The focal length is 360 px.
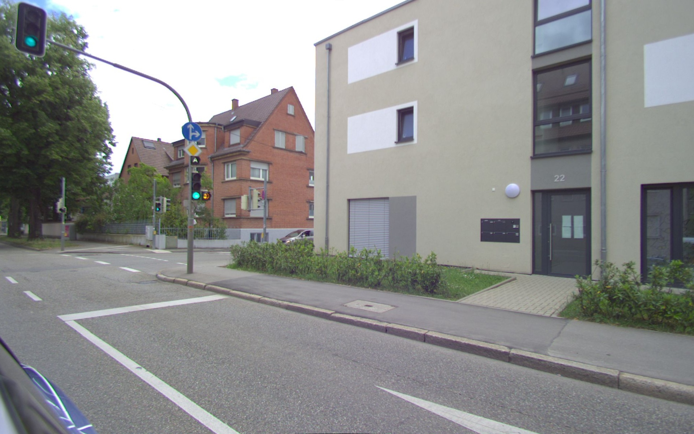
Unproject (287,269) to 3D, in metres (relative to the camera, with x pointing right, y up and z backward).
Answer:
(-1.57, -1.53, -10.57)

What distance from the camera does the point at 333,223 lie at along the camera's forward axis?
15455 millimetres

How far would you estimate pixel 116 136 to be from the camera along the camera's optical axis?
1109 inches

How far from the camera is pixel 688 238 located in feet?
27.5

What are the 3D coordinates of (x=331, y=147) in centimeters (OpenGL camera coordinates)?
(-45, 289, -1559)

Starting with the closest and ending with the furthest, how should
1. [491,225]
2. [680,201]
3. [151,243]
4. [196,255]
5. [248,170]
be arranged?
[680,201], [491,225], [196,255], [151,243], [248,170]

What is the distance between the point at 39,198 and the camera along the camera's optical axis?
2888 centimetres

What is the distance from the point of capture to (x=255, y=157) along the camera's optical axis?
28310 mm

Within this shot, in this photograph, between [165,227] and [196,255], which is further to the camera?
[165,227]

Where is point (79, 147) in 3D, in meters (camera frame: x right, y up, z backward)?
(-19.64, 4.96, -27.05)

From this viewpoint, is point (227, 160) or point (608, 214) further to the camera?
point (227, 160)

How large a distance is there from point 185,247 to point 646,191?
77.1 ft

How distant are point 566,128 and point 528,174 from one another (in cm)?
571

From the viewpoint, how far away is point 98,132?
97.0ft

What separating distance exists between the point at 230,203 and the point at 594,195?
2448 centimetres

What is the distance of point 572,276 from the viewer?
969 centimetres

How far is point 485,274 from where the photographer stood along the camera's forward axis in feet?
30.6

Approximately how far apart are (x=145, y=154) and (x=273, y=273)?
47.4 m

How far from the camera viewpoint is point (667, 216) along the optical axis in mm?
8705

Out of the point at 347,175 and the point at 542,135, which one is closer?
the point at 542,135

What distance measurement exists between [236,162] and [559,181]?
75.2ft

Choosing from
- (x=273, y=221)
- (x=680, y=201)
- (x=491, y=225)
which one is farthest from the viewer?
(x=273, y=221)

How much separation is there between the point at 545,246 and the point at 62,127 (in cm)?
3233
